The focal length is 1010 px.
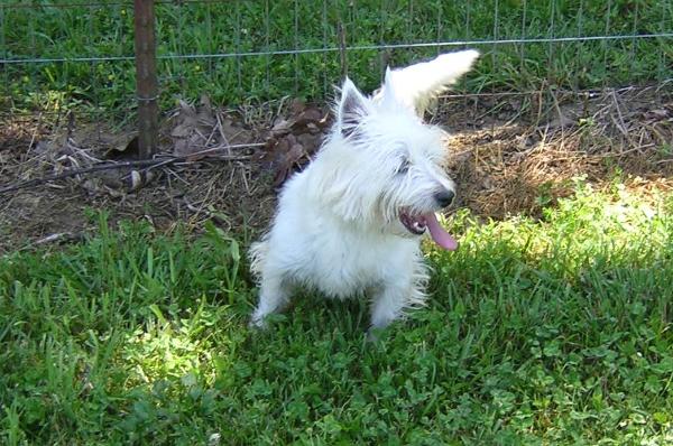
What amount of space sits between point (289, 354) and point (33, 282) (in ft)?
3.54

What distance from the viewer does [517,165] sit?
4840mm

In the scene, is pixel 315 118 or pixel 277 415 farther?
pixel 315 118

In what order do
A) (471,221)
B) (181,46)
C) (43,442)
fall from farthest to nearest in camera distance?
(181,46) > (471,221) > (43,442)

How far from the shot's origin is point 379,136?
3.34 m

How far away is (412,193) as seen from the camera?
3.32 meters

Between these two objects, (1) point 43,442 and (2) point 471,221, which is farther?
(2) point 471,221

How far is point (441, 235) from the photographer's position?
357cm

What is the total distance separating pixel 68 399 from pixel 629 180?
2800 mm

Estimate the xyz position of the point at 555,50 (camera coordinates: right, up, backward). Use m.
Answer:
(1.17, 0.92, -5.37)

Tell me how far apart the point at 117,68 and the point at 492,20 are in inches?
81.3

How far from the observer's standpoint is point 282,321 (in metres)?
3.74

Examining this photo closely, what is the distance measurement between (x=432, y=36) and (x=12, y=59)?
223cm

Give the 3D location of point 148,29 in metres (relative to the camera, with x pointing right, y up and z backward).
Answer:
(-0.83, 0.85, -4.43)

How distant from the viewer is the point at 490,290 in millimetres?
3963

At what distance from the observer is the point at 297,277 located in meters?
3.79

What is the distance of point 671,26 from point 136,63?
299 cm

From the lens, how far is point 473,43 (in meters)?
5.08

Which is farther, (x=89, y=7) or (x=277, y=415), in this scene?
(x=89, y=7)

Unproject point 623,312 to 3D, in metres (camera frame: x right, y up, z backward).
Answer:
(1.07, -0.33, -3.78)

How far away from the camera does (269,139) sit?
15.5 ft

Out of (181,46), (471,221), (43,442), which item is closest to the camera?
(43,442)

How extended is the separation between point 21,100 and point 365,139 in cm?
244
